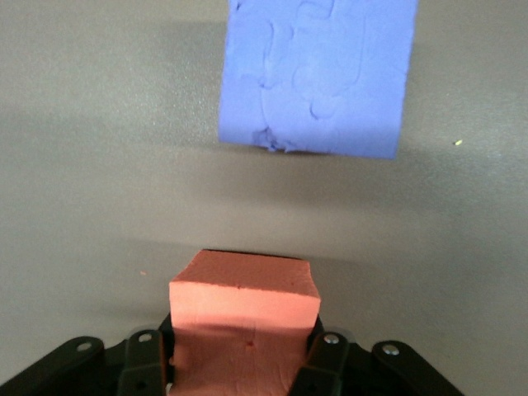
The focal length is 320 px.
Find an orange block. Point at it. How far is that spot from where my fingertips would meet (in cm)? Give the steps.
Where the fingertips would meet: at (246, 322), depth ≈ 16.4 cm
Orange block: at (244, 309), depth ≈ 11.8 cm
Forward = object depth - fingertip depth = 11.8 - 16.4 = -4.6 cm
Right of the fingertips ≈ 0.2 cm
Down from the fingertips ≈ -2.2 cm
Straight-line distance = √(forward² + right² + down²) = √((-4.6)² + 0.2² + (-2.2)²) = 5.1 cm
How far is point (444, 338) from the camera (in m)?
0.18
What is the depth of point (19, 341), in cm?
19.3
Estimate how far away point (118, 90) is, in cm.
16.4
